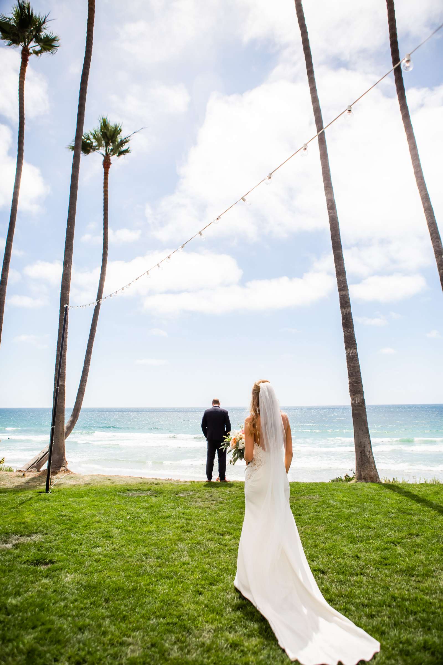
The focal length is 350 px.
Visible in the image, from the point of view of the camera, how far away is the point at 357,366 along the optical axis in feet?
30.2

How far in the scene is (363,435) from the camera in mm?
8930

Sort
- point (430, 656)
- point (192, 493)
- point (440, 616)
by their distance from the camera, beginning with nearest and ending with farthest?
point (430, 656) < point (440, 616) < point (192, 493)

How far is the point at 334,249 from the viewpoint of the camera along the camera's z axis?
986 cm

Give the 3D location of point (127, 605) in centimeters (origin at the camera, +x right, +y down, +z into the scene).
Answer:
(-89, 261, 337)

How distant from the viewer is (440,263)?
789 centimetres

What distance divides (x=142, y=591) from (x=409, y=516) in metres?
4.72

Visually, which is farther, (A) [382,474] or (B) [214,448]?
(A) [382,474]

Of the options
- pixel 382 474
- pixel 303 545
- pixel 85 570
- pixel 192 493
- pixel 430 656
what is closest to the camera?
pixel 430 656

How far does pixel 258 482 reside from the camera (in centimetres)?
413

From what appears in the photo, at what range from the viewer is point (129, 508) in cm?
673

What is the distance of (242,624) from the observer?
3133 millimetres

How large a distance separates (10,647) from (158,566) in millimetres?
1894

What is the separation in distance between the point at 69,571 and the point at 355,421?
7.36 metres

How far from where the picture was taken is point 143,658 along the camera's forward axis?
262 centimetres

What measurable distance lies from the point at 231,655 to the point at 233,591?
109 cm

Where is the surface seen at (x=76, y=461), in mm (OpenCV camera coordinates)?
(-8790, 7831, 21453)

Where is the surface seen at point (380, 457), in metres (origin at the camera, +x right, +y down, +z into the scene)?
(10.39, 8.18, 23.11)

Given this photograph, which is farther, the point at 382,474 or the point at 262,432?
the point at 382,474

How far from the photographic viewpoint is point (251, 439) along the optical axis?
4.28 metres

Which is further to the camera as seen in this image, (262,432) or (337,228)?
(337,228)

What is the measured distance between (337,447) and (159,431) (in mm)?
25919

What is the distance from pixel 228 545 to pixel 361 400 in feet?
18.2
